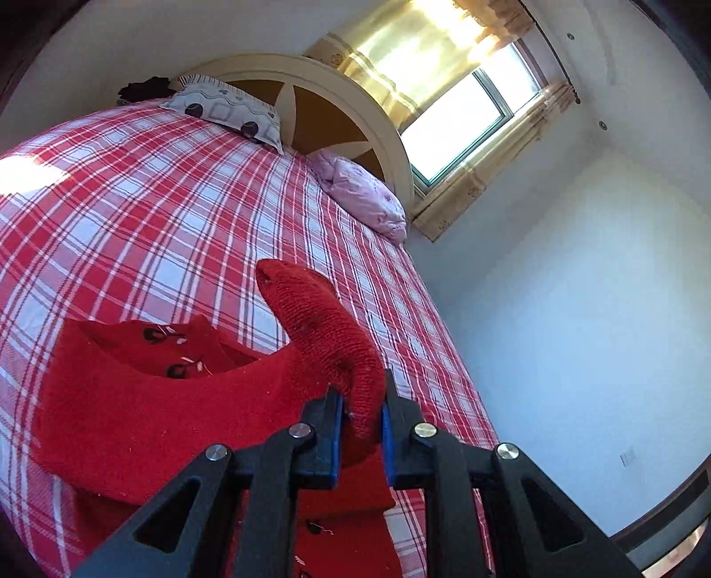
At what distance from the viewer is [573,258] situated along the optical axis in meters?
1.448

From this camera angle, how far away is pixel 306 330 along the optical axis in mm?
107

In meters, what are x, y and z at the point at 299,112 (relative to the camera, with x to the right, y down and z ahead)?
(-0.320, -1.071, 1.215)

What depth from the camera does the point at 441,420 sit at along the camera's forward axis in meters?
0.574

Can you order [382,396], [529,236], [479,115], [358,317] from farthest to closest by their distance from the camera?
[529,236]
[479,115]
[358,317]
[382,396]

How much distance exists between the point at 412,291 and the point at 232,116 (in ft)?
3.426

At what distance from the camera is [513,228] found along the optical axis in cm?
190.9

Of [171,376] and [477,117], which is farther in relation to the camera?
[477,117]

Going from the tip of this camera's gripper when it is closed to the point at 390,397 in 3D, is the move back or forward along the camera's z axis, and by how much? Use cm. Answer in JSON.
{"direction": "back", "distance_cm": 3.4}

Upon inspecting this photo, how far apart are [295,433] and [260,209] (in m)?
0.661

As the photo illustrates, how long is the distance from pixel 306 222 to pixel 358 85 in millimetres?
1047

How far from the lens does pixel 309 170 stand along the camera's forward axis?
4.022 feet

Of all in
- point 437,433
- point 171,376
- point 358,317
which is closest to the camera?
point 437,433

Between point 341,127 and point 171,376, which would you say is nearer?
point 171,376

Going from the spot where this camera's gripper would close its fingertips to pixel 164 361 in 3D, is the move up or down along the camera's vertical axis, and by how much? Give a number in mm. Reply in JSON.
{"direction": "down", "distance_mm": 25}

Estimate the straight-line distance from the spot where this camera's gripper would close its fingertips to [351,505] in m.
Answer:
0.236

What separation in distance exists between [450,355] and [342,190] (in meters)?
0.827

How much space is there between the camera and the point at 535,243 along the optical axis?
5.658ft

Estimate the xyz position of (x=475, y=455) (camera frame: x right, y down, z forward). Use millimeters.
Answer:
(35, 45, 67)

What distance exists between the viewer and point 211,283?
0.359 m

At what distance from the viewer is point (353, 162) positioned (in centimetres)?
131.5

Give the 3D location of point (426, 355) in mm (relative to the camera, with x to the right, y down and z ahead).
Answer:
(198, 142, 754)

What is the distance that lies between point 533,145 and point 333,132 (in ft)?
5.107

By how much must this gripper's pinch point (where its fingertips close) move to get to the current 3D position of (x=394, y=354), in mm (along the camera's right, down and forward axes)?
(87, 78, 493)

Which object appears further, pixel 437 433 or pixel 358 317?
pixel 358 317

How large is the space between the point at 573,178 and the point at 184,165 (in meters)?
2.490

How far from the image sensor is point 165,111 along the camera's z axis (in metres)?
0.593
